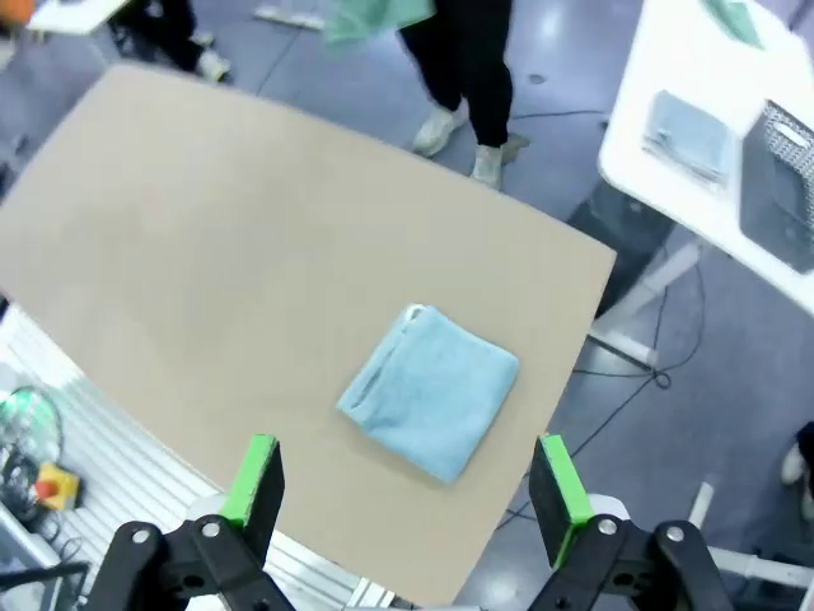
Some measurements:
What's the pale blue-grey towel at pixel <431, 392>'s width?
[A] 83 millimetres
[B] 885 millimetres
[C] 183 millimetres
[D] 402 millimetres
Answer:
[C]
